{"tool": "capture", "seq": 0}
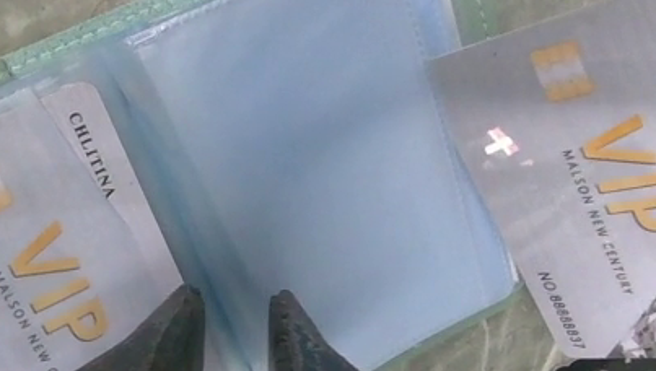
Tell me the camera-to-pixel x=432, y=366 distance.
19.0 centimetres.

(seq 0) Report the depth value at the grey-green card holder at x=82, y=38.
13.5 centimetres.

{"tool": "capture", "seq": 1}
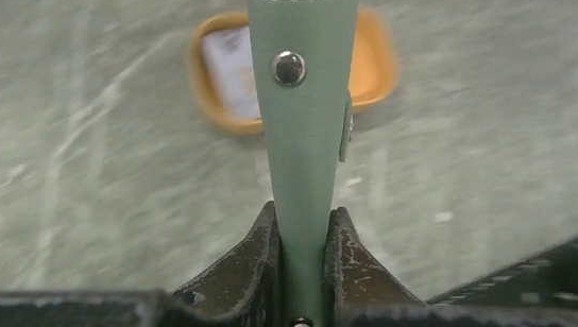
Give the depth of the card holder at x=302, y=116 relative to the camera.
8.5 centimetres.

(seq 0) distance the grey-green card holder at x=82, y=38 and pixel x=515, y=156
9.0 centimetres.

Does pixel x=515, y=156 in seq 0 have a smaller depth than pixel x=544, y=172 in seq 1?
Yes.

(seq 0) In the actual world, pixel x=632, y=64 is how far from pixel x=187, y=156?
8.3 centimetres.

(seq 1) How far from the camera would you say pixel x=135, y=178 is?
39.8 centimetres.

